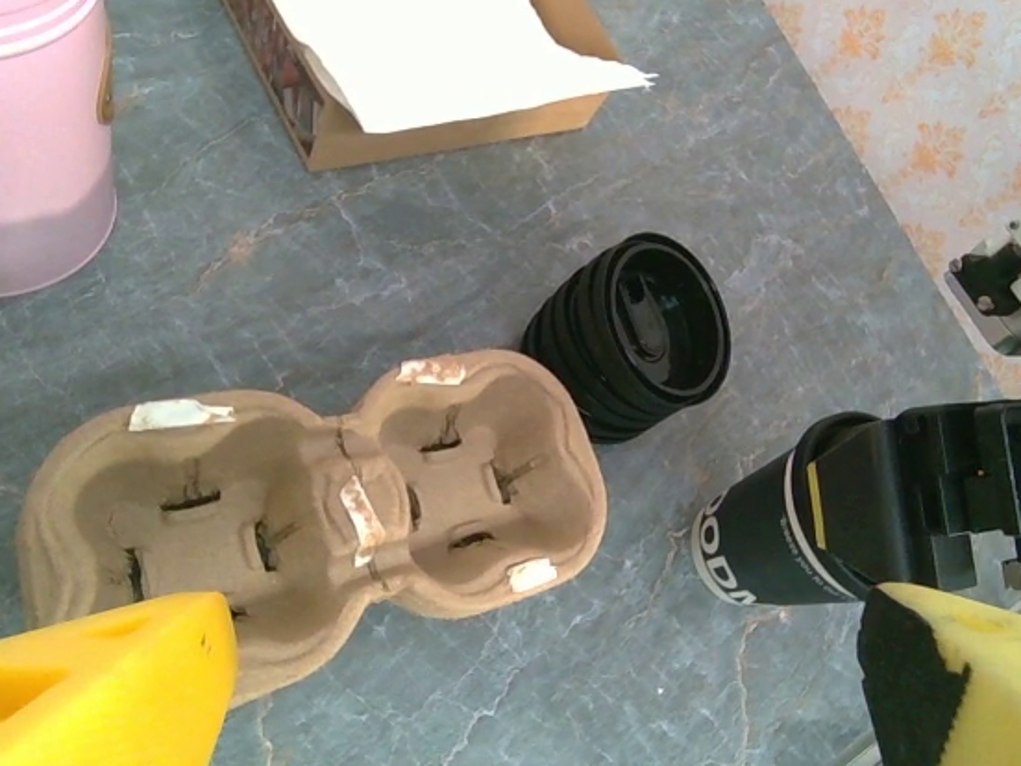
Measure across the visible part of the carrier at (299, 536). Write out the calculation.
Real size ≈ 21.3 cm
Opposite edges: (21, 583), (603, 486)
Size in the image = √((603 - 21)² + (583 - 486)²) = 590 px
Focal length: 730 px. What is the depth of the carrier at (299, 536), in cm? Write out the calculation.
Depth = focal length · real size / size in the image = 730 · 21.3 / 590 = 26.4 cm
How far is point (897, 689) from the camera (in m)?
0.083
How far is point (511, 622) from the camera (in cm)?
34.9
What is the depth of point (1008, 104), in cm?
61.7
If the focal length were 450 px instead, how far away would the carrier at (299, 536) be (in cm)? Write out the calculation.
Depth = focal length · real size / size in the image = 450 · 21.3 / 590 = 16.2 cm
